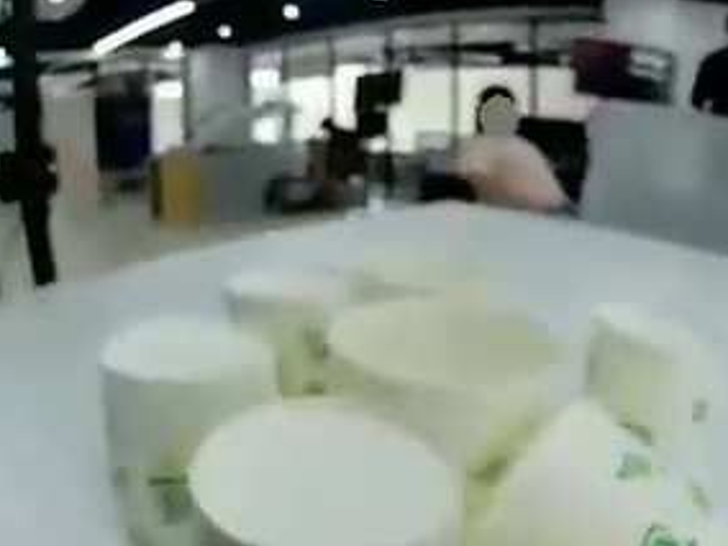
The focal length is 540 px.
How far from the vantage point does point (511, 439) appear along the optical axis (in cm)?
14.5

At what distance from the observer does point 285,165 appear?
5.794m

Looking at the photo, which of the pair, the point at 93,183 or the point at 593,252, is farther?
the point at 93,183

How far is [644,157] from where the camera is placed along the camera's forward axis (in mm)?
924

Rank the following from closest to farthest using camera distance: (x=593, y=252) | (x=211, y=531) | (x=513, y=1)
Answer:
1. (x=211, y=531)
2. (x=593, y=252)
3. (x=513, y=1)

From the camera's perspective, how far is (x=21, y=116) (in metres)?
0.582

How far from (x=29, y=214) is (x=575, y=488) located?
70.7cm

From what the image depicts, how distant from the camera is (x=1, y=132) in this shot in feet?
16.672

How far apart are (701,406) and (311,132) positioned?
599.2 cm

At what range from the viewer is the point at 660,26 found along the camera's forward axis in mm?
4028

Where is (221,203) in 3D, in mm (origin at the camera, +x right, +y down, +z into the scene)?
(-1439, -733, 5437)

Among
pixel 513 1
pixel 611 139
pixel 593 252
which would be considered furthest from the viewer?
pixel 513 1

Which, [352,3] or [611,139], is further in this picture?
[352,3]

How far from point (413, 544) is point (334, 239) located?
2.169ft

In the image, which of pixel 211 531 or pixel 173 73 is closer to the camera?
pixel 211 531

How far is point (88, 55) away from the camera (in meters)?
5.110

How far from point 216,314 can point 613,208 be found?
0.808 m

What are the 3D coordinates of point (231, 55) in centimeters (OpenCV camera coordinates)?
(-145.9, -258.0, 586.6)

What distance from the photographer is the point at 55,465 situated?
0.713ft

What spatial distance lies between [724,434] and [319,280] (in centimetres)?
24.7

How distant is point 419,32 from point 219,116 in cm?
240.9

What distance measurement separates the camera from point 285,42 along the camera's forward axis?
5728 millimetres

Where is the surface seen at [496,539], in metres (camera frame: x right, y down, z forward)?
(0.037, 0.070, 0.131)
